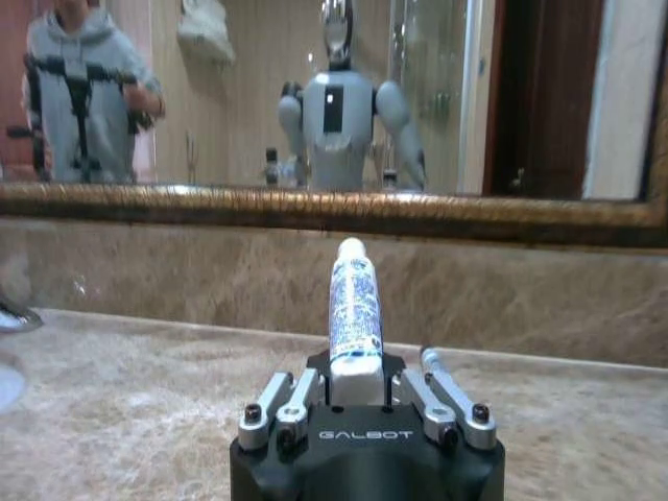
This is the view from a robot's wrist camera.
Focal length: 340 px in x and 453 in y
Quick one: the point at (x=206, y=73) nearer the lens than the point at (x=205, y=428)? no
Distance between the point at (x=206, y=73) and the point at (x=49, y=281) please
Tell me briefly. About 226.5 cm apart.
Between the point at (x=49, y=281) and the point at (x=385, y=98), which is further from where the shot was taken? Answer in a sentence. The point at (x=385, y=98) lies farther out.
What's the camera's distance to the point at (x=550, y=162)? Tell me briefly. Estimated at 124.7 cm.
